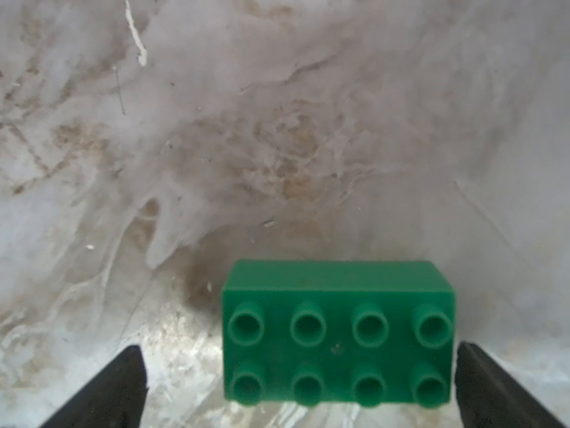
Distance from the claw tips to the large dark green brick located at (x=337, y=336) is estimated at 0.014 meters.
